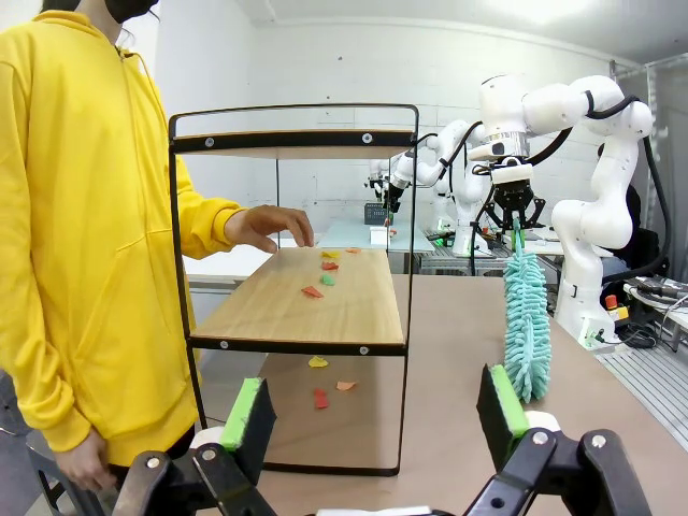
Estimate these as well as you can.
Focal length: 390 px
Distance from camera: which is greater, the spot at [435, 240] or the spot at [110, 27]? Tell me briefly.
The spot at [435, 240] sits farther back.
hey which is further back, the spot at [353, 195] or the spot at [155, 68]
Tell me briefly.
I think the spot at [353, 195].
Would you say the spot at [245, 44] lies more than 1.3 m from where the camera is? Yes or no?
Yes
